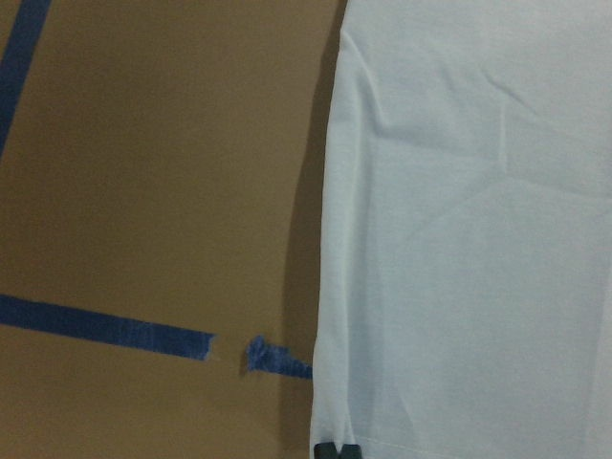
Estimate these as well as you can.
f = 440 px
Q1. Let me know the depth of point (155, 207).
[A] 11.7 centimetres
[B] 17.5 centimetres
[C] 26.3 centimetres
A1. B

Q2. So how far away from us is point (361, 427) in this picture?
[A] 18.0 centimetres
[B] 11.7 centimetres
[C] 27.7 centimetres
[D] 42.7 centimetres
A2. A

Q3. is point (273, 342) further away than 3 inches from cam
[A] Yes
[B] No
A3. A

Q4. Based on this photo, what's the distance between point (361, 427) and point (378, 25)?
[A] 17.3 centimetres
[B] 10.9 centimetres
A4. A

